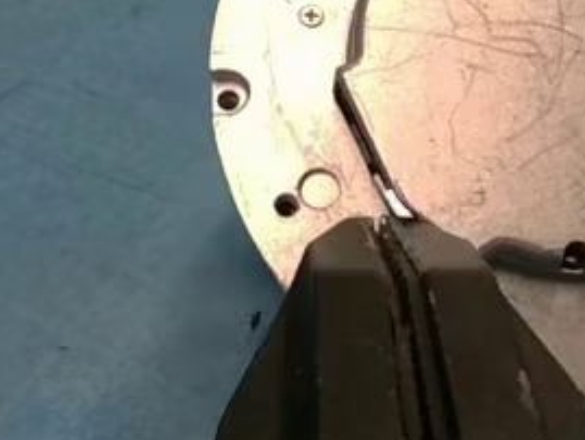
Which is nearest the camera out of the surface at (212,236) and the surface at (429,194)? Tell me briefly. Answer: That's the surface at (429,194).
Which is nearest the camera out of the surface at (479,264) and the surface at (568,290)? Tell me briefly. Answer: That's the surface at (479,264).
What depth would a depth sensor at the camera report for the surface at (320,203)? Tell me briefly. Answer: The surface at (320,203) sits about 115 millimeters away.
